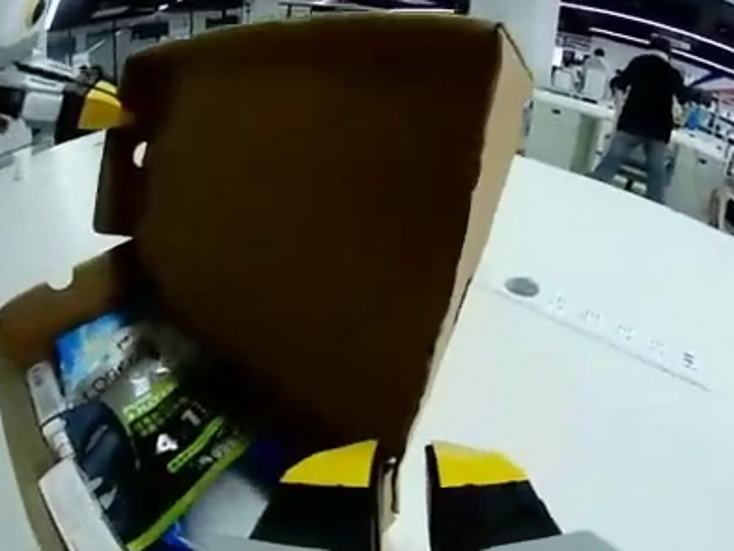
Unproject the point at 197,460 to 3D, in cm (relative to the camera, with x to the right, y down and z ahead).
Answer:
(-8.9, 9.5, 17.4)

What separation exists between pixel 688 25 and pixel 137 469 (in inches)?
282.27

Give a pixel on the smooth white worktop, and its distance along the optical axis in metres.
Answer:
(701, 466), 0.203 metres

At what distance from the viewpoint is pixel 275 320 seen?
20.1 centimetres

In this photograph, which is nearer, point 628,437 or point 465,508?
point 465,508

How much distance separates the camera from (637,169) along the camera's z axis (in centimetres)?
214.3

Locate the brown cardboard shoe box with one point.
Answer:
[47, 447]

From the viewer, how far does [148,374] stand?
0.237 metres

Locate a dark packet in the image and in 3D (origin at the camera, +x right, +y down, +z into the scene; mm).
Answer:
(150, 437), at (-125, 92, 186)

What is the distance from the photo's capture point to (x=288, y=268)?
7.37 inches

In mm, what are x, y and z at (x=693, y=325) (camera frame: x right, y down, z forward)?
(393, 64, 353)

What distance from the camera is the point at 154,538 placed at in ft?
0.437

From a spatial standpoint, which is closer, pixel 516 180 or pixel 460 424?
pixel 460 424

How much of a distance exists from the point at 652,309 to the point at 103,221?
0.588 m

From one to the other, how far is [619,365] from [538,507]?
1.038 ft

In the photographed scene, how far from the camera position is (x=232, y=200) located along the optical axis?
0.669ft

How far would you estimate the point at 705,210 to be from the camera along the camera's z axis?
1.986m

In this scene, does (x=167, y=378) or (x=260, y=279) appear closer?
(x=260, y=279)

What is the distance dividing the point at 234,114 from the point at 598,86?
559.9 cm

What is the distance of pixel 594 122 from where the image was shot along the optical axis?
2723mm
